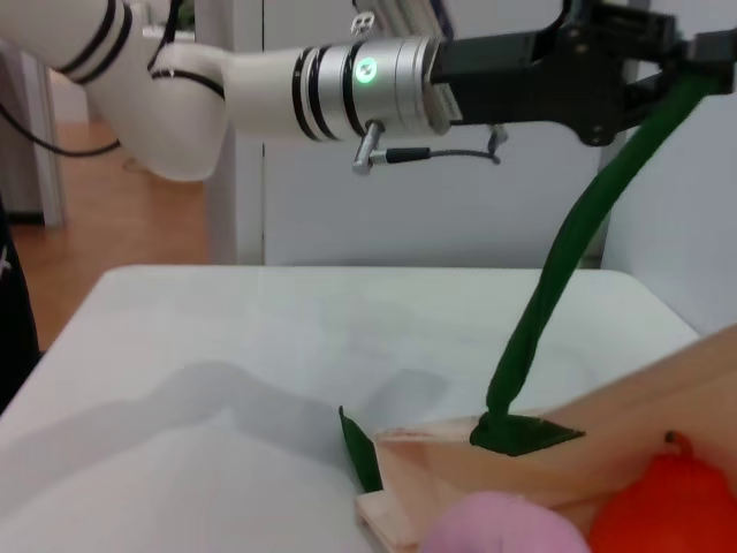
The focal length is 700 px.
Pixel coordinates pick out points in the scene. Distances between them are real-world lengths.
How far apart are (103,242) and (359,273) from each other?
1909mm

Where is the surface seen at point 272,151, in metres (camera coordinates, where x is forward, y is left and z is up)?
(0.729, 0.108, 0.132)

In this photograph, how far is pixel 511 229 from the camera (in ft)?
2.619

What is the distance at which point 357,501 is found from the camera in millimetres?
408

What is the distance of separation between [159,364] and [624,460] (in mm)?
356

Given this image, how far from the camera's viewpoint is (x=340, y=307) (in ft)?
2.176

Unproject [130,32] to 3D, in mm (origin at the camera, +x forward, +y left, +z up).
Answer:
(368, 128, 128)

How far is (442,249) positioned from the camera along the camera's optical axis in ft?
2.604

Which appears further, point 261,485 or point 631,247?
point 631,247

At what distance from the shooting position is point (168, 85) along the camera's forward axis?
15.37 inches

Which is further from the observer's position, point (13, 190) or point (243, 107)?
point (13, 190)

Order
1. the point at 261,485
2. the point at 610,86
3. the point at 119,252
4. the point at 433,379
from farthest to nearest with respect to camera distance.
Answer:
the point at 119,252 > the point at 433,379 > the point at 261,485 > the point at 610,86

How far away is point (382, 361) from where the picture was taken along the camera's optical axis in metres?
0.573

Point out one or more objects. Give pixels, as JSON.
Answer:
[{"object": "green strap handle", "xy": [577, 247]}]

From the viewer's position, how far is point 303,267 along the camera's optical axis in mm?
751

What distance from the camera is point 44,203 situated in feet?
8.399

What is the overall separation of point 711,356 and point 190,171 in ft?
0.978

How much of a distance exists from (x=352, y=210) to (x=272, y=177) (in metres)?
0.093
